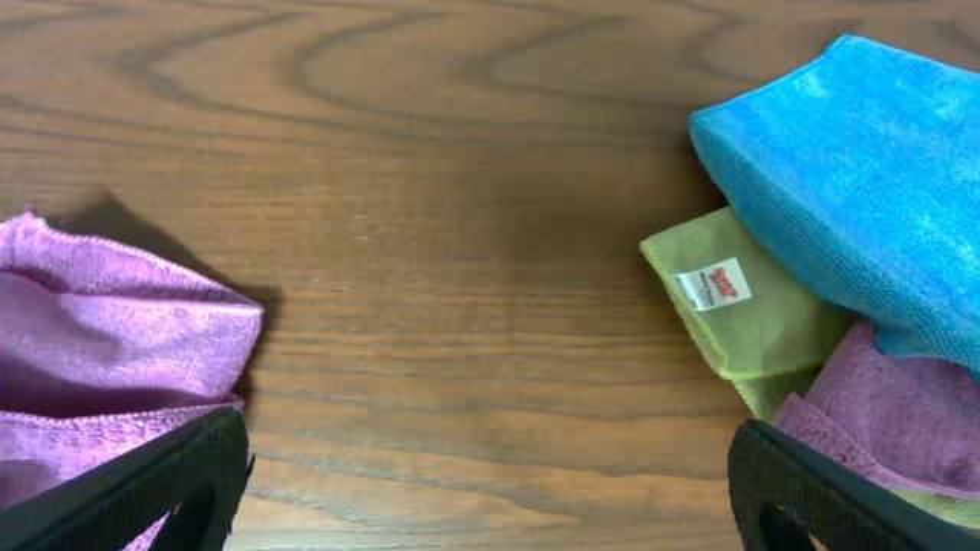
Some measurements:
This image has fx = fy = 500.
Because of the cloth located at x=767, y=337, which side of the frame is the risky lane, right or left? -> right
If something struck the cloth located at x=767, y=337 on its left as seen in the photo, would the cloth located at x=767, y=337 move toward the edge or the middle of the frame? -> the edge
